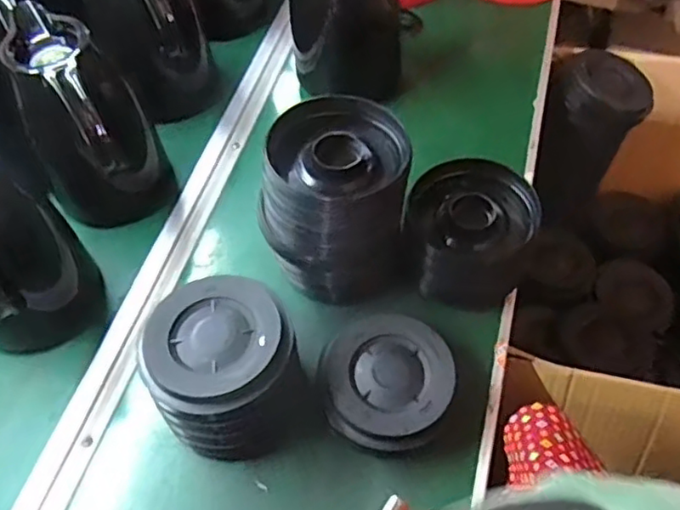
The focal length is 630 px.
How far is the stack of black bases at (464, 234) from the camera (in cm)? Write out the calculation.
Endpoints: (473, 158), (473, 310)
Actual span ~ 14.6 cm
Span in pixels = 310 - 158 = 152 px
Depth = focal length * actual span / span in pixels = 630 * 14.6 / 152 = 60.5 cm
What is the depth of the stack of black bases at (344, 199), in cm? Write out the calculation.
Endpoints: (335, 95), (335, 305)
Actual span ~ 19.7 cm
Span in pixels = 305 - 95 = 210 px
Depth = focal length * actual span / span in pixels = 630 * 19.7 / 210 = 59.1 cm
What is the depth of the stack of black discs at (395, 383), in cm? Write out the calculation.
Endpoints: (317, 382), (457, 382)
Actual span ~ 12.1 cm
Span in pixels = 457 - 317 = 140 px
Depth = focal length * actual span / span in pixels = 630 * 12.1 / 140 = 54.5 cm
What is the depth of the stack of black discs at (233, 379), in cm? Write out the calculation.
Endpoints: (222, 275), (222, 460)
Actual span ~ 15.7 cm
Span in pixels = 460 - 275 = 185 px
Depth = focal length * actual span / span in pixels = 630 * 15.7 / 185 = 53.5 cm
